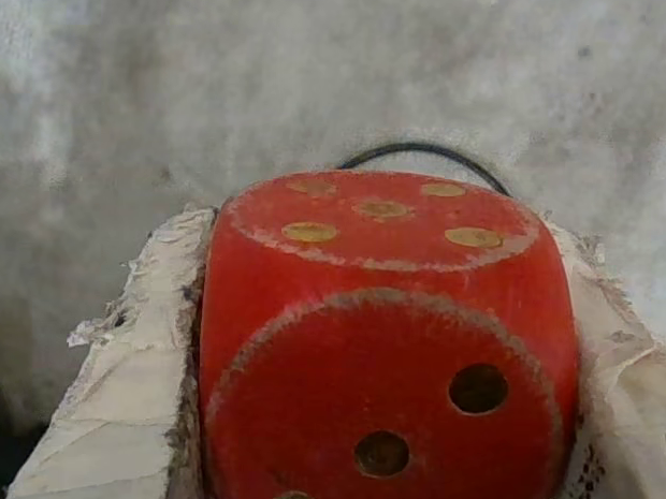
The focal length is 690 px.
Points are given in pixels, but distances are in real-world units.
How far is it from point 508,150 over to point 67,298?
34.8 cm
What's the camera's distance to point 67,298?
53.1 cm
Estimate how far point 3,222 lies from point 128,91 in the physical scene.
14.1 cm
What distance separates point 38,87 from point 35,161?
5.3 cm
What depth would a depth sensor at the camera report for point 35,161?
49.7 cm
